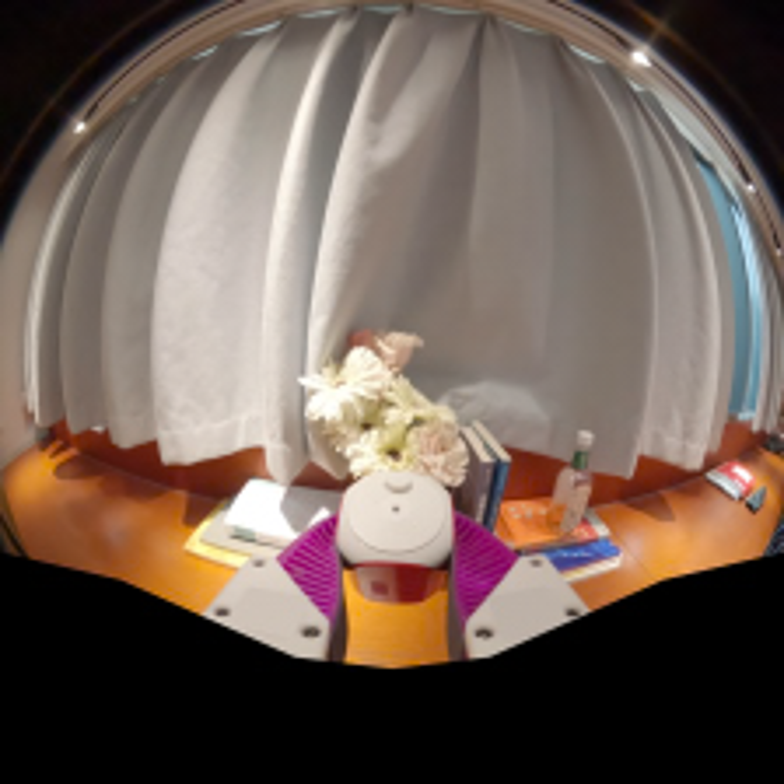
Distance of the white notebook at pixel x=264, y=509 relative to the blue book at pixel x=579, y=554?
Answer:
around 23.8 inches
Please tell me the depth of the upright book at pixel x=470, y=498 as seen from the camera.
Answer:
around 17.4 inches
